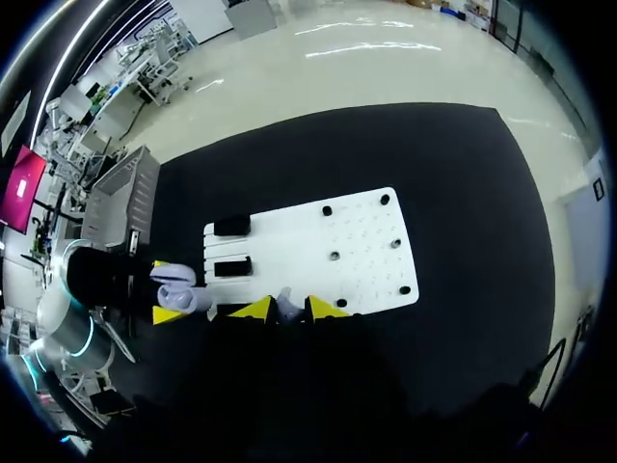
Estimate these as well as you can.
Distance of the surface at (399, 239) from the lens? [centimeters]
Roughly 22.9 cm
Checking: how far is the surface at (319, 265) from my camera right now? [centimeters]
Roughly 25.4 cm
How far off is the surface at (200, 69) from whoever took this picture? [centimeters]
Roughly 222.6 cm
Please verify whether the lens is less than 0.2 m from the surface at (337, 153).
No
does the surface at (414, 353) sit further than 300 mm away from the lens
No
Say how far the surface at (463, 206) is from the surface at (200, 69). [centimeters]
Roughly 359.1 cm
